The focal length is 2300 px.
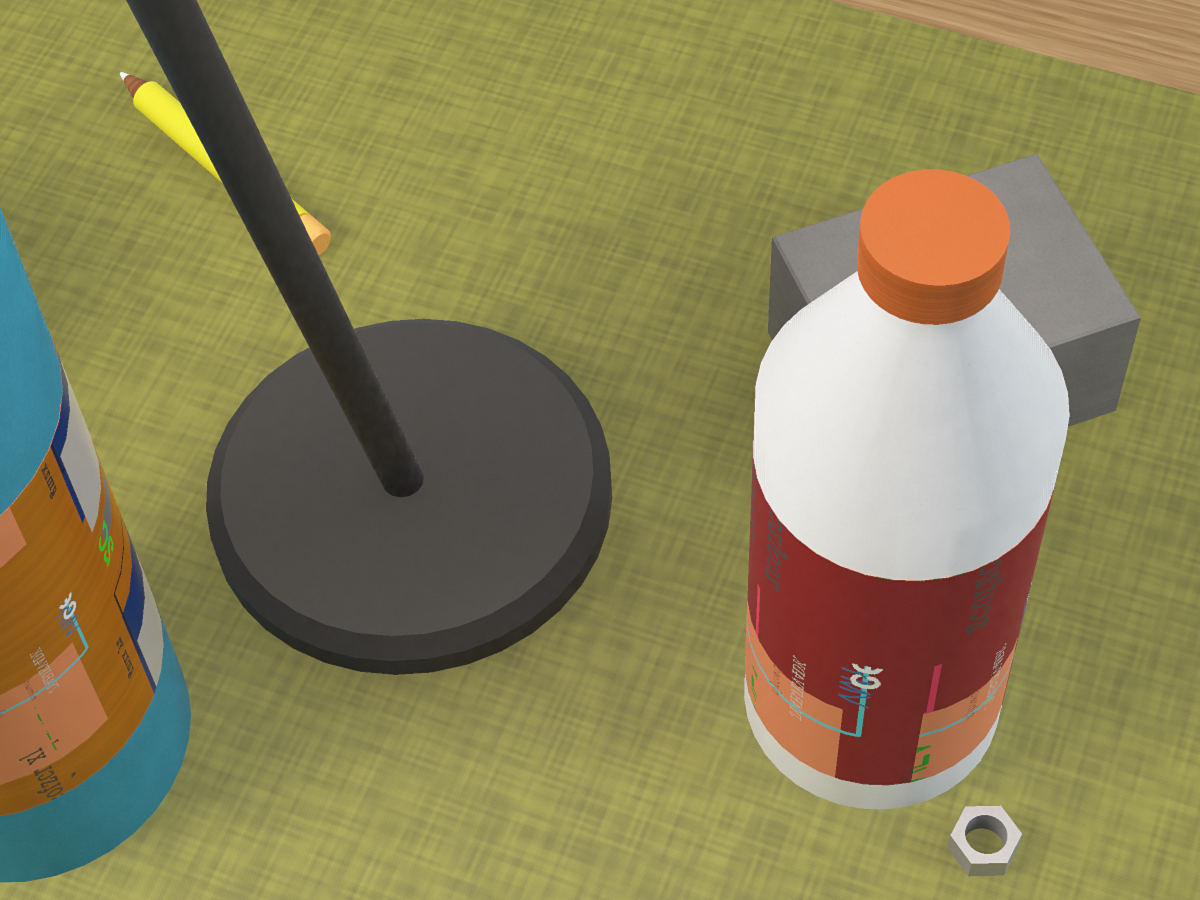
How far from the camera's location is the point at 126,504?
26.53 inches

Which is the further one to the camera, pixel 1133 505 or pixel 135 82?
pixel 135 82

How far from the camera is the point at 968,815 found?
1.972 feet

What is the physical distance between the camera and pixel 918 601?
520mm

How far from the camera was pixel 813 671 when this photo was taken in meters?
0.56

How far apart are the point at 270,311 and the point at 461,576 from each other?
126mm

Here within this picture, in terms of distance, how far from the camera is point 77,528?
522 millimetres

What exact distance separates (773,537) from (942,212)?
0.325 feet

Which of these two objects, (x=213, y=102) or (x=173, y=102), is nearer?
(x=213, y=102)

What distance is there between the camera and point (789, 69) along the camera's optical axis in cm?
75.9

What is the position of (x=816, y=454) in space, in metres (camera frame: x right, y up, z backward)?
(0.047, -0.001, -0.497)

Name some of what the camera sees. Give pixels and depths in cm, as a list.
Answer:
- bottle (898, 503): 49.2 cm

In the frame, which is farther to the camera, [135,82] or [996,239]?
[135,82]

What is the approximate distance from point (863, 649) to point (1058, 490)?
0.483 ft

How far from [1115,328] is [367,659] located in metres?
0.23

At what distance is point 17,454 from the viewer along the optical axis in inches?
19.06

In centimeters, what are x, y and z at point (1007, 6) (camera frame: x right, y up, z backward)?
(34.0, 37.0, -192.3)

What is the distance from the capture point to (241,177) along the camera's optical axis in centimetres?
48.3
